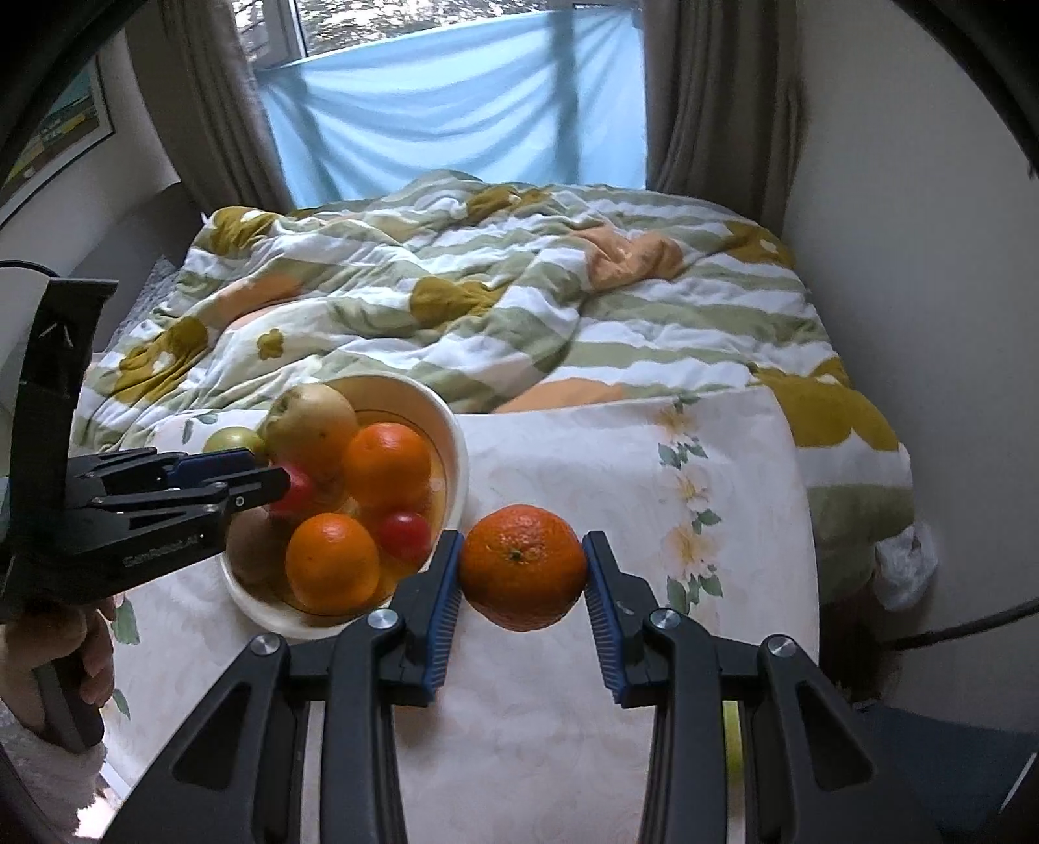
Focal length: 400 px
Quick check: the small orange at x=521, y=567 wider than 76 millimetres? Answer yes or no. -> no
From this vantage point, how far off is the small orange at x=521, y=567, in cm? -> approximately 9.7 centimetres
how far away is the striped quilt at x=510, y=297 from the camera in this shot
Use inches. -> approximately 23.0 inches
